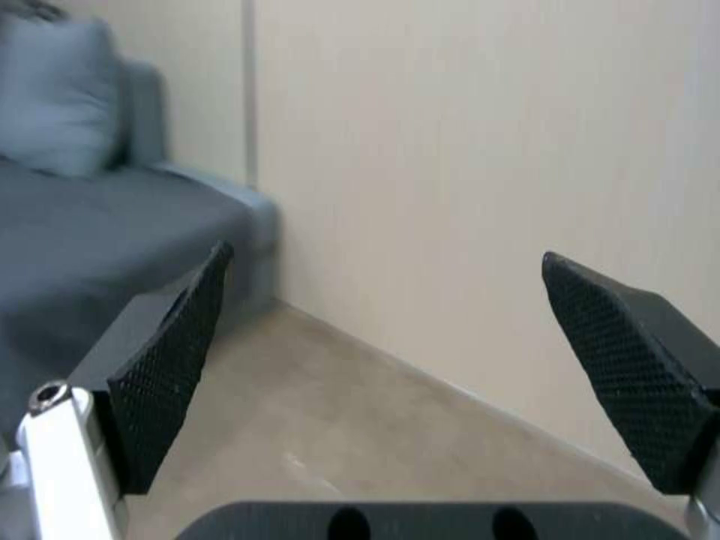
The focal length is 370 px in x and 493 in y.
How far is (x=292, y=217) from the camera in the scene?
116.8 cm

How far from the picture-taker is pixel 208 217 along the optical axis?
3.158 feet

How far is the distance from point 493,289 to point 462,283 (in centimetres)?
7.6

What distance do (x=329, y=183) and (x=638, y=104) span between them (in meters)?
0.73

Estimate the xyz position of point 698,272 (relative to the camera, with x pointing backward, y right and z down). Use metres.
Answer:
(-0.699, 0.644, 0.001)

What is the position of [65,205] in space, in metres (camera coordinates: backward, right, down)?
(-0.925, -0.752, -0.125)

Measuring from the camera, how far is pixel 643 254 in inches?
28.95

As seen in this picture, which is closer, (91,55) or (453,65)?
(453,65)

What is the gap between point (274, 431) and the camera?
845 mm

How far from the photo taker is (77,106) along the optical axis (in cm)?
115.3

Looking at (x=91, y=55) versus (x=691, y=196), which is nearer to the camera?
(x=691, y=196)

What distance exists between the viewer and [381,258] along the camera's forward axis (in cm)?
104.3

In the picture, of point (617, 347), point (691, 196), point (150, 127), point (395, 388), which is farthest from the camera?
point (150, 127)

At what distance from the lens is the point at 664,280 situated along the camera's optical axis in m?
0.73

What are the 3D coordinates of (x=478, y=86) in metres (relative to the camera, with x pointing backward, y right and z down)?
(-0.819, 0.261, -0.310)

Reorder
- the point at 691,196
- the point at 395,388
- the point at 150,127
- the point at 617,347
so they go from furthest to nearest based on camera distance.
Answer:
the point at 150,127, the point at 395,388, the point at 691,196, the point at 617,347

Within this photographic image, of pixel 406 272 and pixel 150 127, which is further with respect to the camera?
pixel 150 127

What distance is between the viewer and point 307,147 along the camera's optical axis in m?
1.08

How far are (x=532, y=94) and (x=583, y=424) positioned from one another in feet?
1.91

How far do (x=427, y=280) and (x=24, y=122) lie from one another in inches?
52.18

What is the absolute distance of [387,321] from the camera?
108.0 cm

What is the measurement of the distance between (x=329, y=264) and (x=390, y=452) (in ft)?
1.56

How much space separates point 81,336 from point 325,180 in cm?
64.2
